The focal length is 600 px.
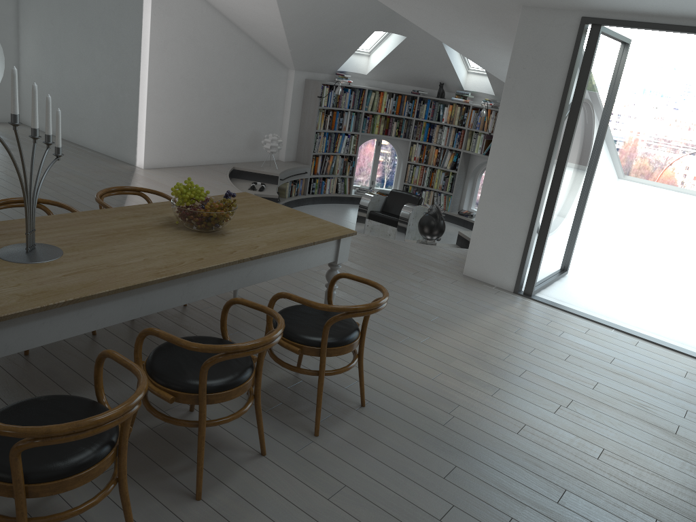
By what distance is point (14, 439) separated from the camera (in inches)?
78.0

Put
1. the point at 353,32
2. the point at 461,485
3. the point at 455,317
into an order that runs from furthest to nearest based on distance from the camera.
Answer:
1. the point at 353,32
2. the point at 455,317
3. the point at 461,485

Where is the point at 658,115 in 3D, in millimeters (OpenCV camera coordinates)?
(10345, -4249, 20044)

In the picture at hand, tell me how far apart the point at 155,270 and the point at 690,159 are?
20999mm

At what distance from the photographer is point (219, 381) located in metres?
2.50

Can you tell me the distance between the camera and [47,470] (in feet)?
6.19

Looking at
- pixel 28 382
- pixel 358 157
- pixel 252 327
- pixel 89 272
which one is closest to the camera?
pixel 89 272

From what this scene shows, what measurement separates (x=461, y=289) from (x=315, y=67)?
18.5 ft

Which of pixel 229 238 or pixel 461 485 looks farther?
pixel 229 238

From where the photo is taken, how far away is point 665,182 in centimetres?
2022

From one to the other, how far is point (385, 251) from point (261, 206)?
2.36 meters

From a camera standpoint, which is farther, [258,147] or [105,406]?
[258,147]

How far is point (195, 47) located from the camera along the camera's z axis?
8112mm

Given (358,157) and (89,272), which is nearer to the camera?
(89,272)

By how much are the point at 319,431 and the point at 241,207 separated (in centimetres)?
157

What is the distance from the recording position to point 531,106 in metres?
5.18

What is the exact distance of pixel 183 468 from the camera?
268 centimetres

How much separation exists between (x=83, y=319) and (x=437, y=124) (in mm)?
8834

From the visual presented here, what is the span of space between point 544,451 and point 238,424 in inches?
64.0

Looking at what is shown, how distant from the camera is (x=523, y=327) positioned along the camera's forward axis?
480 cm

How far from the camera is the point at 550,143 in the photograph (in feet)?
16.9

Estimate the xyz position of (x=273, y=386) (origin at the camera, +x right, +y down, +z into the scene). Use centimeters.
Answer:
(-42, 82, 343)

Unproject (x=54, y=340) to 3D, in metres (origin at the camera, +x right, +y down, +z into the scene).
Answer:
(-1.15, 0.38, 2.37)
